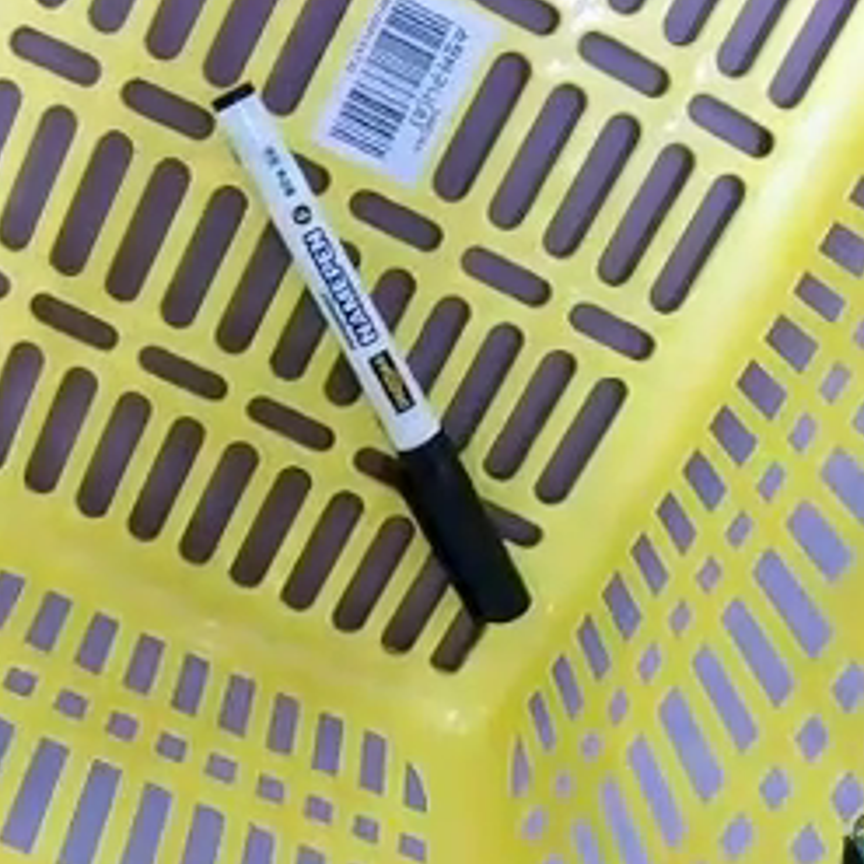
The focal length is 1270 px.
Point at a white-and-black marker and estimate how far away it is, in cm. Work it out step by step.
Pixel: (369, 348)
Edges: (234, 93), (508, 621)
Size in pixels = √((508 - 234)² + (621 - 93)²) = 595 px
Actual size ≈ 13.6 cm
Depth = focal length × actual size / size in pixels = 1270 × 13.6 / 595 = 29.0 cm
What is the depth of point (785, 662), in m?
0.221
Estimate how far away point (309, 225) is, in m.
0.261
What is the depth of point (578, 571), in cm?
30.3
